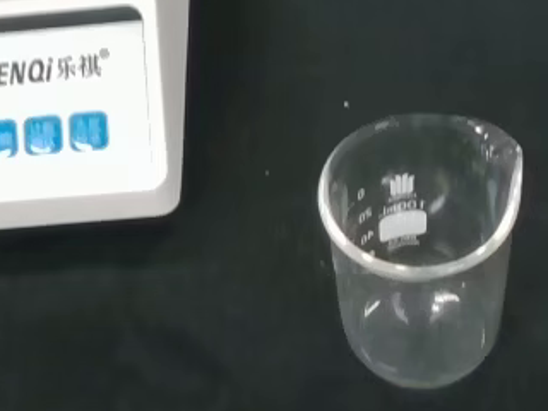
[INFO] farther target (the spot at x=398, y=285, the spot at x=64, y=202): spot at x=64, y=202
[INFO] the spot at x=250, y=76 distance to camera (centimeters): 41
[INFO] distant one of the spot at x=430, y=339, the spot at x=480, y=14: spot at x=480, y=14
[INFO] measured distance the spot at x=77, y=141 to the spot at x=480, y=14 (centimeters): 16
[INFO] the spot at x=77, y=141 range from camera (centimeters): 36
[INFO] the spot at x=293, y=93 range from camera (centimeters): 40
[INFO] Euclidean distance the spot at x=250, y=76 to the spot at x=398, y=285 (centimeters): 16
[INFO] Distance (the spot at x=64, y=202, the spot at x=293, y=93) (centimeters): 10
